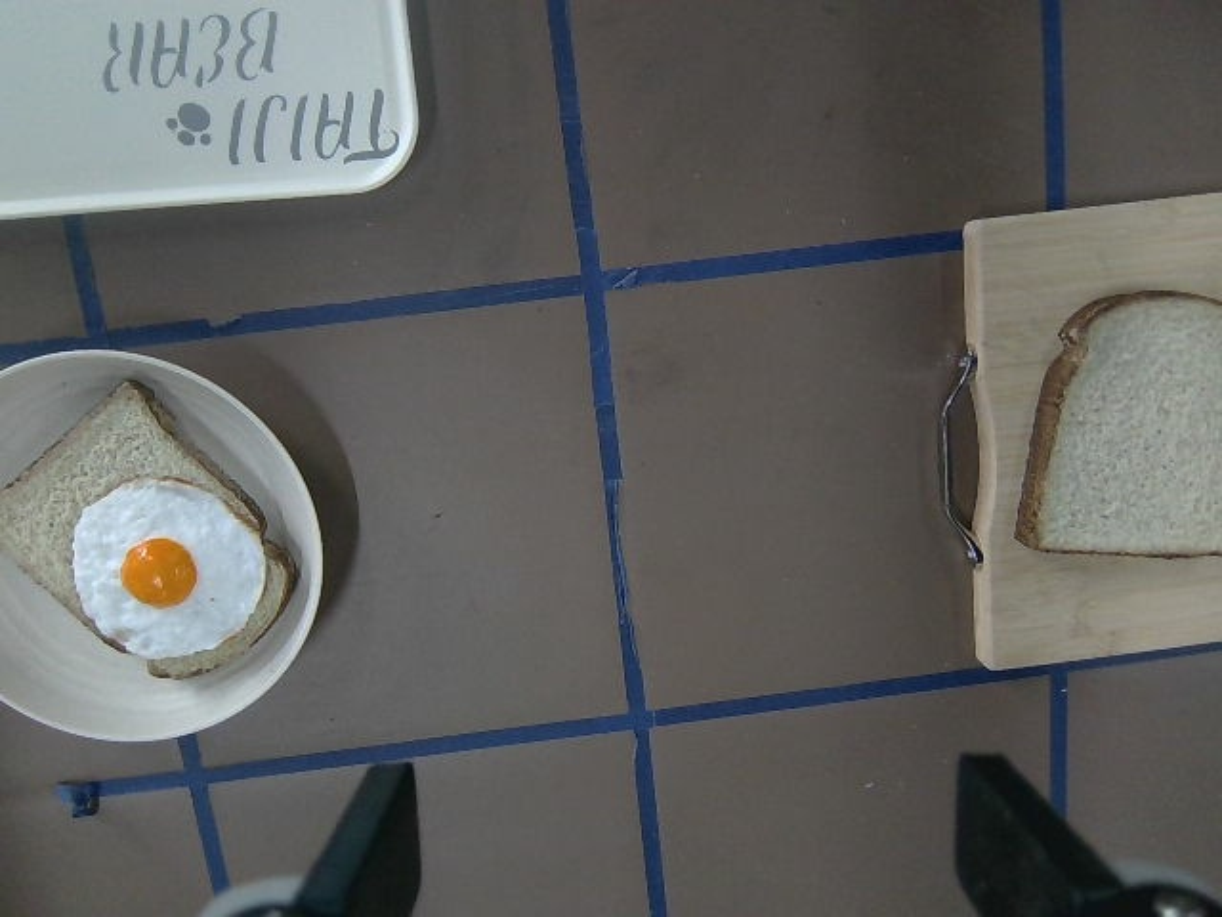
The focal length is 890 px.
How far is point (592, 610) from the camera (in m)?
0.476
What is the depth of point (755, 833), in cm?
50.7
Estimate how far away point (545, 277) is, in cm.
44.2
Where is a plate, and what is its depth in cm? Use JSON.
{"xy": [65, 679], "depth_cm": 46.2}
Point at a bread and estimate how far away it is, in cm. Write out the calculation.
Pixel: (1121, 478)
Endpoints: (1118, 297), (1118, 553)
Size in pixels = 553 - 297 = 256 px
Physical size ~ 13.1 cm
Depth = focal length * physical size / size in pixels = 890 * 13.1 / 256 = 45.5 cm
